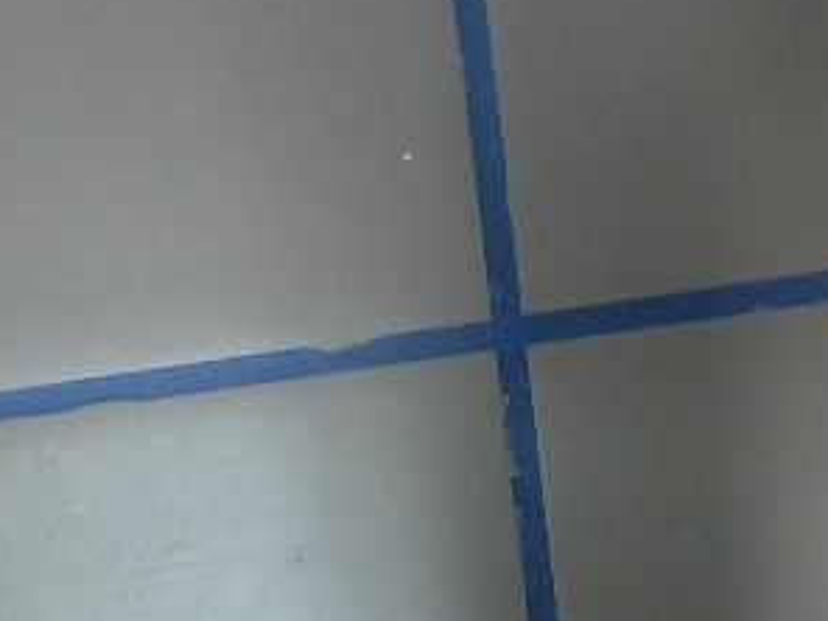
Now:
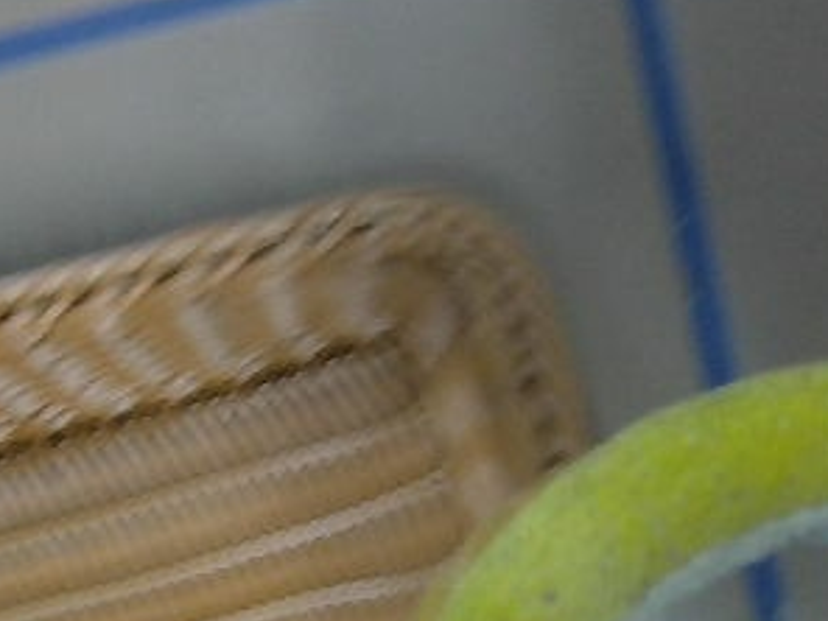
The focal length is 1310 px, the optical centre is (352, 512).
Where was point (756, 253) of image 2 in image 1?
out of view
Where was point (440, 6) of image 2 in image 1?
out of view
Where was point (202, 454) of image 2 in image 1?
out of view
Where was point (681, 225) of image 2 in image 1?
out of view
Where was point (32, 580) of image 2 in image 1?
out of view
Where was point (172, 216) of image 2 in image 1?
out of view
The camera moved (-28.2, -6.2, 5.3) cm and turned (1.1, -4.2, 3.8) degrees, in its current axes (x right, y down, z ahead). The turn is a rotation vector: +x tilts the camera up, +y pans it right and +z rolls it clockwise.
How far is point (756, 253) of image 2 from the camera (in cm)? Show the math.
Same point in image 1: out of view, so can't triangulate
Depth by eye ~ 37.6 cm
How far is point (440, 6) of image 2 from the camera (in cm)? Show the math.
Same point in image 1: out of view, so can't triangulate
Depth by eye ~ 37.4 cm
